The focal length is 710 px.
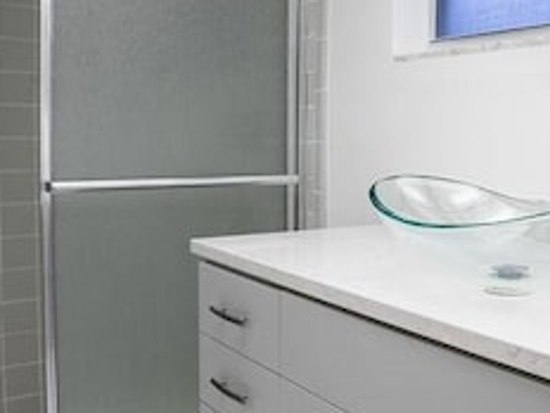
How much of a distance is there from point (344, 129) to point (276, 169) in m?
0.28

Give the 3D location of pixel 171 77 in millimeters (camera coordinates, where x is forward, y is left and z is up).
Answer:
(2264, 293, 395)

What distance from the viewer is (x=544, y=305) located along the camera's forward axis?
1043mm

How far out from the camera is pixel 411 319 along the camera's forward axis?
102cm

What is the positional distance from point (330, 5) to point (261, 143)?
0.52m

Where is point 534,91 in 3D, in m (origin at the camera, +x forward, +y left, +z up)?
(1.60, -0.62, 0.27)

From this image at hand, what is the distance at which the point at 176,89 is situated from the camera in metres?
2.28

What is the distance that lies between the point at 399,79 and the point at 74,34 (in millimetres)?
915

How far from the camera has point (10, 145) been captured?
9.59 ft

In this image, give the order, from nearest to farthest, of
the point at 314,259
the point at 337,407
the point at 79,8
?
the point at 337,407 < the point at 314,259 < the point at 79,8

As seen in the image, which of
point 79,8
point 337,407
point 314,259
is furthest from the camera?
point 79,8

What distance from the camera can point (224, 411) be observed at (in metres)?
1.66

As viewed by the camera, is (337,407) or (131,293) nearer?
(337,407)

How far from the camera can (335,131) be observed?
2399mm

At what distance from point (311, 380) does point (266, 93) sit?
132cm

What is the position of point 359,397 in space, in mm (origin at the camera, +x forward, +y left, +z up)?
(1166, -141, -306)

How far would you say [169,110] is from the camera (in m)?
2.27

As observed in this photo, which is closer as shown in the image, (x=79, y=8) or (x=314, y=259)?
(x=314, y=259)

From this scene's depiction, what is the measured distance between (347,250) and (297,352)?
1.08ft

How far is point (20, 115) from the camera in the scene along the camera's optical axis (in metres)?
2.92

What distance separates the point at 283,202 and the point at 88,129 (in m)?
0.66

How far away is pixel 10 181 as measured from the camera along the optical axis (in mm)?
2931

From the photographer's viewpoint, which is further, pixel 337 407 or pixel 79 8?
pixel 79 8
